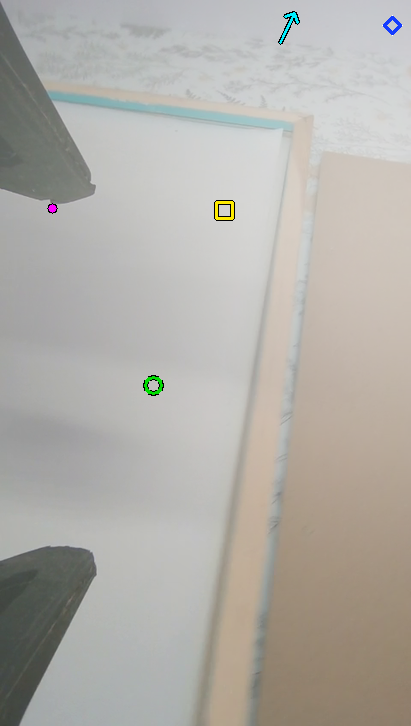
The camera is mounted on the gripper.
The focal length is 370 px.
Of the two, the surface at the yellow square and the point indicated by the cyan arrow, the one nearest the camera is the surface at the yellow square.
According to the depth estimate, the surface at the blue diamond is 0.376 m from the camera.
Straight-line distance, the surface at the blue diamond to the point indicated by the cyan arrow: 0.101 m.
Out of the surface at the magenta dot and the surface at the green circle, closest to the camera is the surface at the green circle.
